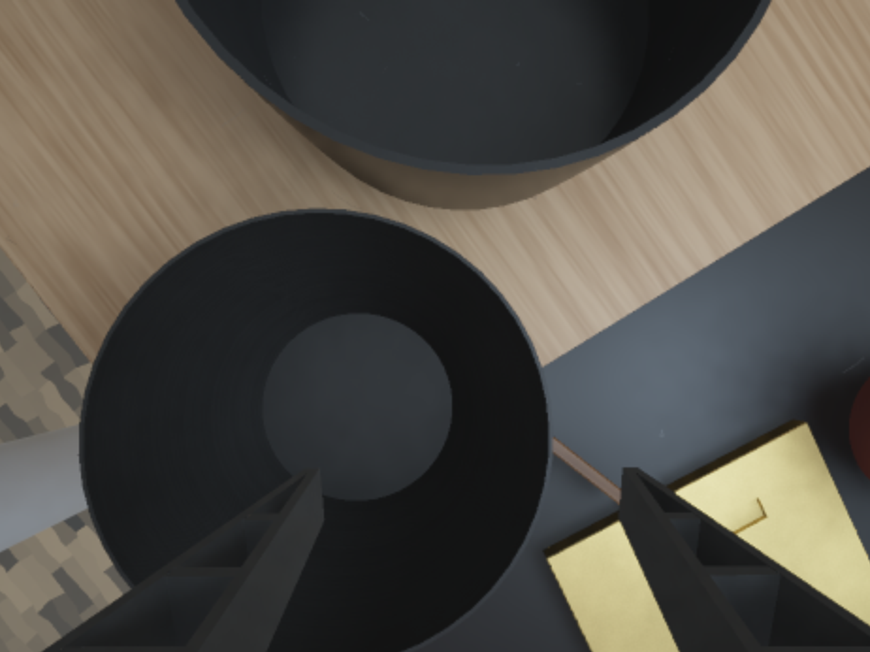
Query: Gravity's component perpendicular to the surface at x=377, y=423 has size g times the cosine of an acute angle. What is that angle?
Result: ~0°.
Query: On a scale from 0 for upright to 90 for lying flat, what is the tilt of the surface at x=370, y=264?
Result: ~22°.
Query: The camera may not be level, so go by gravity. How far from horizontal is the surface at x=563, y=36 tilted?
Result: ~0°.
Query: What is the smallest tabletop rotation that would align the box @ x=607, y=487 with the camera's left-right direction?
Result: ~38°.
